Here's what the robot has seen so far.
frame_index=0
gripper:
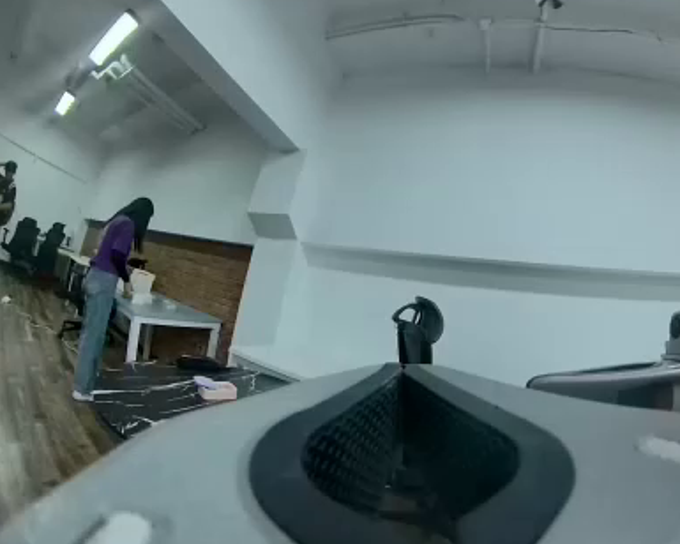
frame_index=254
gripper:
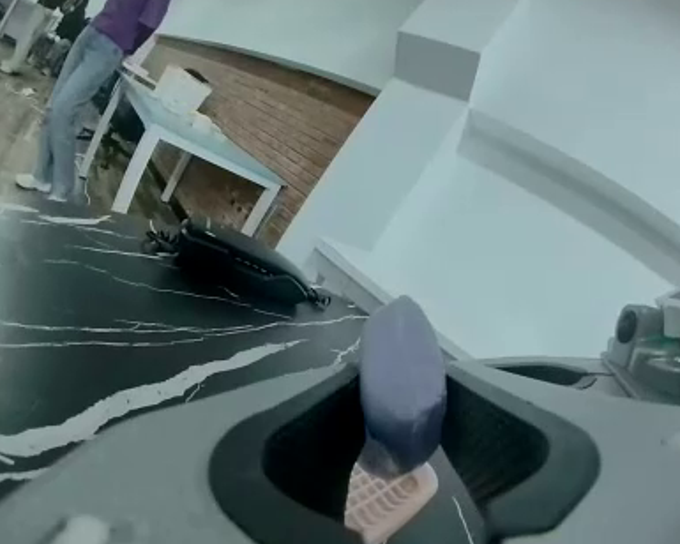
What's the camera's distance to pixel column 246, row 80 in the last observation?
1.84 metres.
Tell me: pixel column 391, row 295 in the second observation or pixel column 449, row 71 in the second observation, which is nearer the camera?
Pixel column 391, row 295 in the second observation.
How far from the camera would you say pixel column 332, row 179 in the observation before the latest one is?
1.89 metres.
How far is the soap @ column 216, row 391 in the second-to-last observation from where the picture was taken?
0.88 metres.
